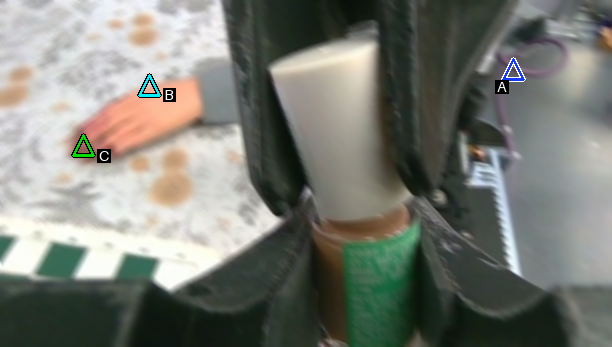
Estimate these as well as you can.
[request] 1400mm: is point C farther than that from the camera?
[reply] No
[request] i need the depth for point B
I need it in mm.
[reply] 665
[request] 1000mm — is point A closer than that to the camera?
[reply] Yes
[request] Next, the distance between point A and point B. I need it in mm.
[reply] 512
